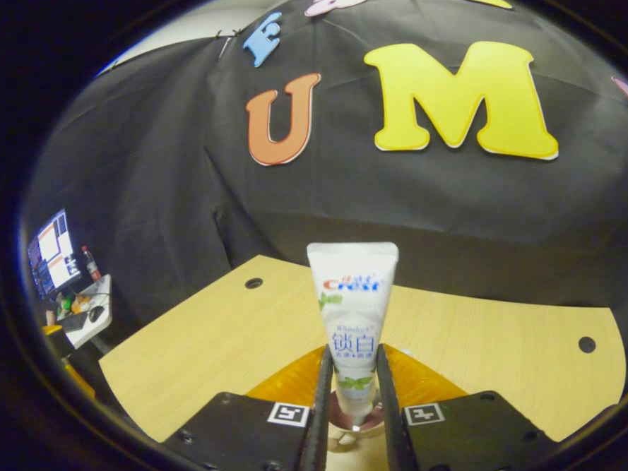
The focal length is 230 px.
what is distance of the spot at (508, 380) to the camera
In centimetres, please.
18.8cm from the camera.
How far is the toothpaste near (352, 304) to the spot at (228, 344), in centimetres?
That's roughly 45.0cm.
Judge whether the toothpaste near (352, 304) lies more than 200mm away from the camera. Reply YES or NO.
NO
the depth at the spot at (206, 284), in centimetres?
78.3cm.
